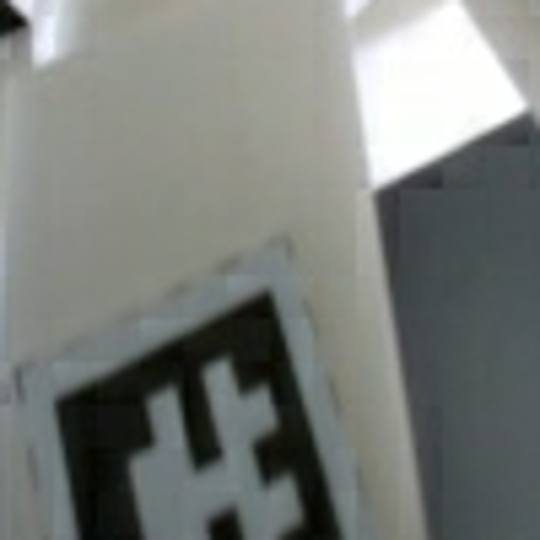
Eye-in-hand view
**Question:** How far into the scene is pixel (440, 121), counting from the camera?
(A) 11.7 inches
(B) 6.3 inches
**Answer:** (B) 6.3 inches

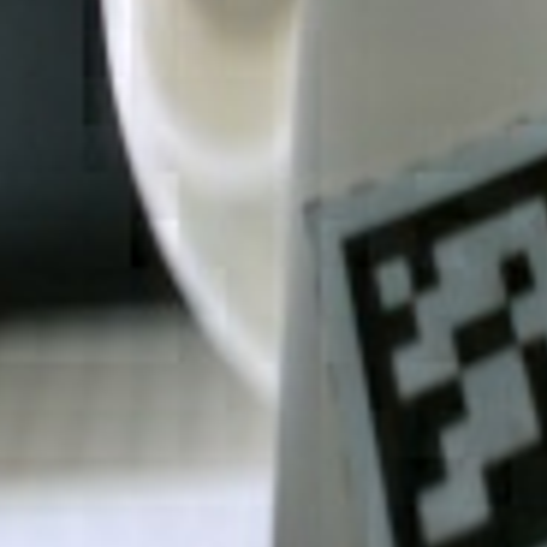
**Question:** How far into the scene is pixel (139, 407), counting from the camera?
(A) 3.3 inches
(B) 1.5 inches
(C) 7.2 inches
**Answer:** (C) 7.2 inches

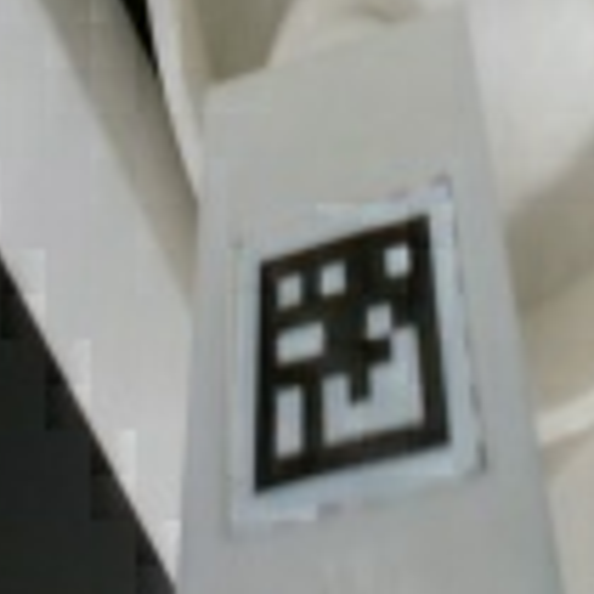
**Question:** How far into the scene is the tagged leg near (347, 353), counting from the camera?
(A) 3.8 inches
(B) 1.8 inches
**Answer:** (A) 3.8 inches

